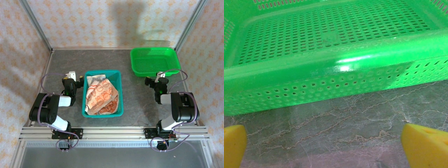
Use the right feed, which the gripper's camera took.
Prompt: Specify the displacement of the fingertips to the green basket at (325,64), resolved along the gripper's left-right, up-down and forward-back axes. Measure in mm. Roughly is fine.
Response: 1 millimeter to the right / 40 millimeters up / 9 millimeters forward

